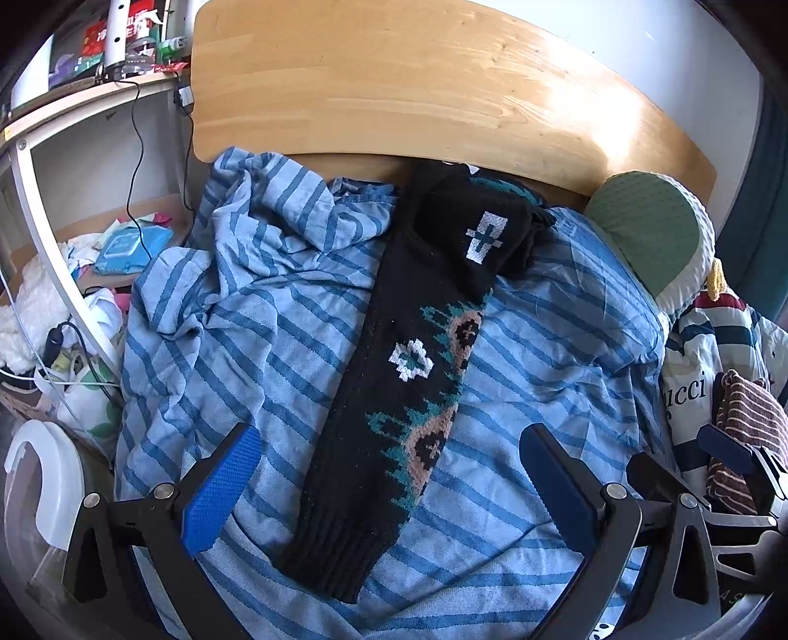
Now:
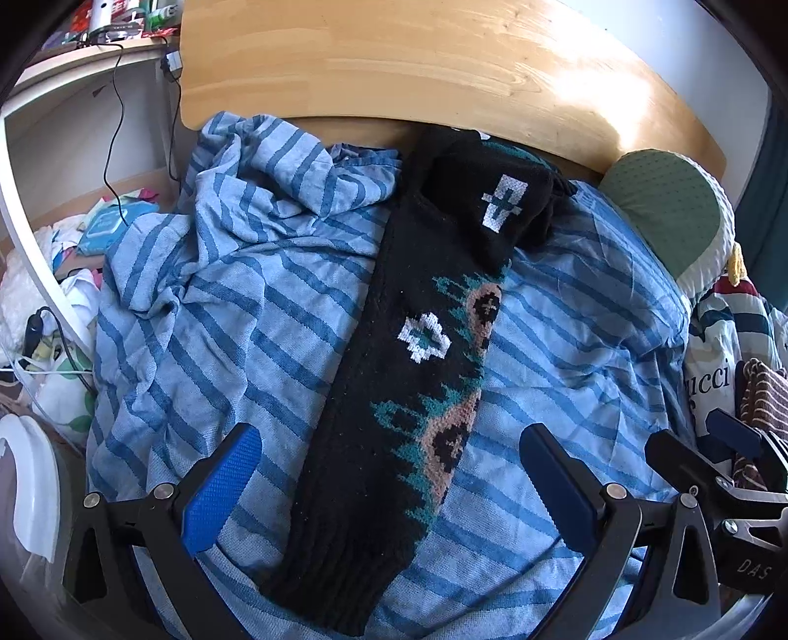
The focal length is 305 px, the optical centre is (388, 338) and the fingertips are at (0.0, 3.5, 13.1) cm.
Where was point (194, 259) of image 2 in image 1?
[215, 290]
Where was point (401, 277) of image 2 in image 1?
[393, 307]
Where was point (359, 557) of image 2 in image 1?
[354, 537]
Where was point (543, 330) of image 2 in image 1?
[520, 351]
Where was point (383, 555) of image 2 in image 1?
[373, 535]
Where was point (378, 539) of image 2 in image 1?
[369, 522]
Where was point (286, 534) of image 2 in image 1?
[296, 518]
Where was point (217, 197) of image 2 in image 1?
[234, 236]
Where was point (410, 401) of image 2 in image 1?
[397, 412]
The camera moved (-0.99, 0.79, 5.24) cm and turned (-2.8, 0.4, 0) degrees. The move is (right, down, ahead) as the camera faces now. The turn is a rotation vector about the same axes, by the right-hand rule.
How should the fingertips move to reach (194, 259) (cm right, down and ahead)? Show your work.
Match in image 1: (215, 290)
Lens distortion: too large to triangulate
Depth by eye ≈ 23.4 cm
Right of the camera ≈ -18.0 cm
Down from the camera ≈ -7.4 cm
From the fingertips = (right, down, depth) - fingertips = (-18.0, -7.4, 23.4) - (0.0, 3.5, 13.1) = (-18.0, -10.9, 10.3) cm
Is that point where the fingertips would close? no
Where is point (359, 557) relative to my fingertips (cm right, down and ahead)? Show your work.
Match in image 1: (354, 537)
Lens distortion: too large to triangulate
Depth by eye ≈ 14.8 cm
Right of the camera ≈ -1.8 cm
Down from the camera ≈ 13.1 cm
From the fingertips = (right, down, depth) - fingertips = (-1.8, 13.1, 14.8) - (0.0, 3.5, 13.1) = (-1.8, 9.6, 1.7) cm
Is that point where the fingertips would close? no
